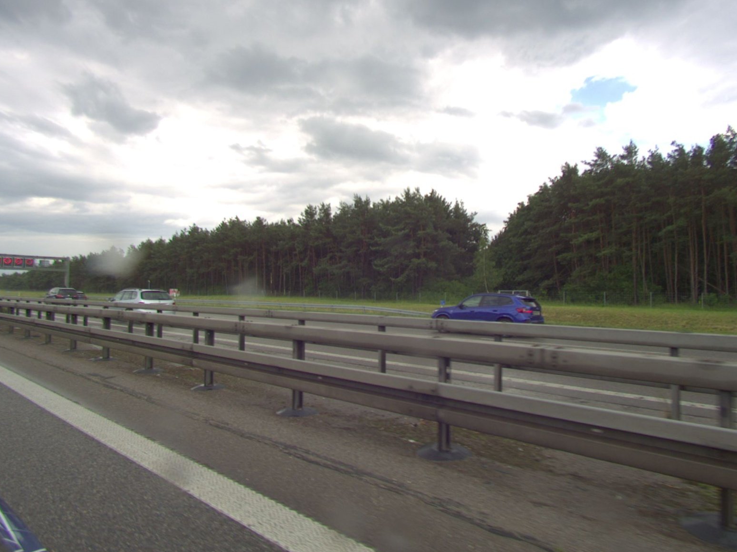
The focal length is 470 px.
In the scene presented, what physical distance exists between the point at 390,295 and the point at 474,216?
770 inches

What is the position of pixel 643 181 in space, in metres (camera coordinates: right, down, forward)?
(23.69, -7.97, 40.56)

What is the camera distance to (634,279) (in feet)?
141

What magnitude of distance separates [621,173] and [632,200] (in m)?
2.72

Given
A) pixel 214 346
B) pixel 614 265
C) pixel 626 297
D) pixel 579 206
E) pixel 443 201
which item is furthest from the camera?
pixel 443 201

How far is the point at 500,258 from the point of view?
63.2m

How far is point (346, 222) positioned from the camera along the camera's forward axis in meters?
63.9

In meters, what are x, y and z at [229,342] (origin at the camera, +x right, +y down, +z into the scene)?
(-3.96, 1.86, 13.56)

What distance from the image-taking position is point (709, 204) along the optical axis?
3746cm

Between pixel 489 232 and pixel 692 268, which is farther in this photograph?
pixel 489 232

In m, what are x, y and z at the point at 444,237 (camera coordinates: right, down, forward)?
(9.33, -4.61, 58.18)

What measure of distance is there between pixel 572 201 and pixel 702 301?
48.8ft

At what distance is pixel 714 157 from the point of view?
3875 cm

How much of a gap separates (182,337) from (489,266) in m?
42.2

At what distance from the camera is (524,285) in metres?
58.4

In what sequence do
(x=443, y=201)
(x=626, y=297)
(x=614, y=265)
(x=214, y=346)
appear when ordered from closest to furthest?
(x=214, y=346) → (x=626, y=297) → (x=614, y=265) → (x=443, y=201)

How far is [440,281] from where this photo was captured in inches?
2270

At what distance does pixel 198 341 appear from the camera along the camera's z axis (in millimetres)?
13659

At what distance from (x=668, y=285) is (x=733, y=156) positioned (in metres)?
12.0

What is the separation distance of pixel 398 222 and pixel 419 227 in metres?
2.82

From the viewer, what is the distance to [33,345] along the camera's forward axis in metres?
12.3

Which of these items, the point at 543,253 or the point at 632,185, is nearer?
the point at 632,185
